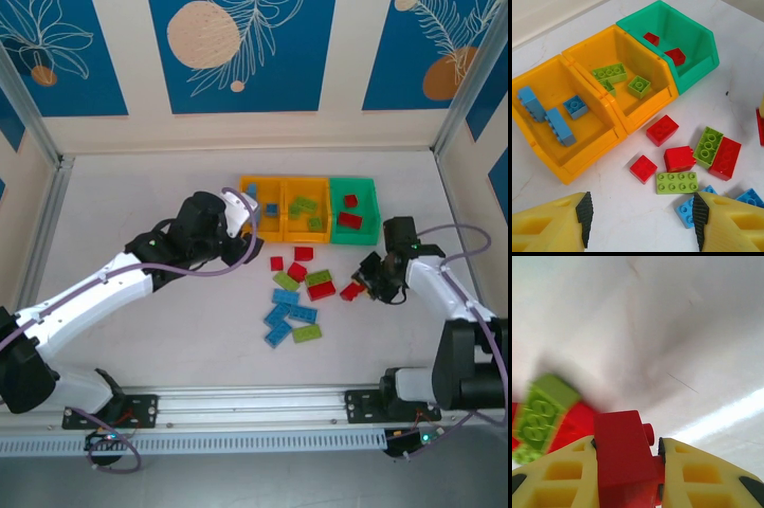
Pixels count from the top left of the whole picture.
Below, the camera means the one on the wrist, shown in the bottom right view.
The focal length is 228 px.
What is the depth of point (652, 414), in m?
0.155
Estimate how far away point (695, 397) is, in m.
0.138
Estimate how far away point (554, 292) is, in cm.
14.6
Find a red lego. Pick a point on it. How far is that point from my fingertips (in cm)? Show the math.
Where the fingertips would meet: at (631, 450), depth ≈ 9.4 cm
Red lego: at (621, 453), depth ≈ 7.6 cm
Forward = object depth − fingertip depth = 7.6 − 9.4 = -1.8 cm
Right of the fingertips ≈ -0.4 cm
Down from the fingertips ≈ -0.5 cm
Distance = √(forward² + right² + down²) = √((-1.8)² + (-0.4)² + (-0.5)²) = 1.9 cm
